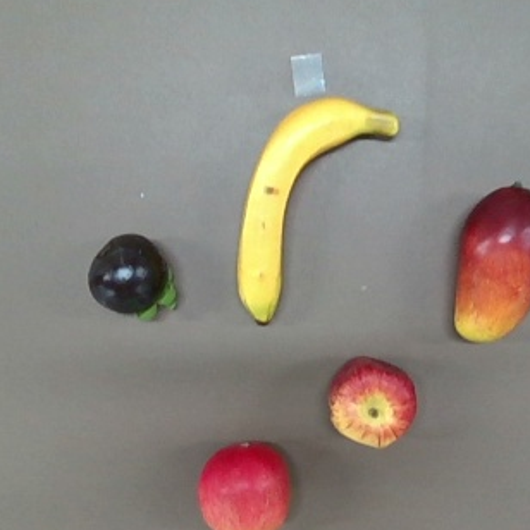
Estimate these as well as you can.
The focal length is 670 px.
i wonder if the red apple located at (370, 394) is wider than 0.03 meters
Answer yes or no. yes
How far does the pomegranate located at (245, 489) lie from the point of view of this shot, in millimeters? About 520 millimeters from the camera.
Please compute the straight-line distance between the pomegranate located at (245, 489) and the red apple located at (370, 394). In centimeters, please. About 12.3 centimeters.
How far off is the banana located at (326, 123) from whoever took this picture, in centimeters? The banana located at (326, 123) sits about 49.5 centimeters away.
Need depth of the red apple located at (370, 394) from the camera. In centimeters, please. Close to 50.3 centimeters.
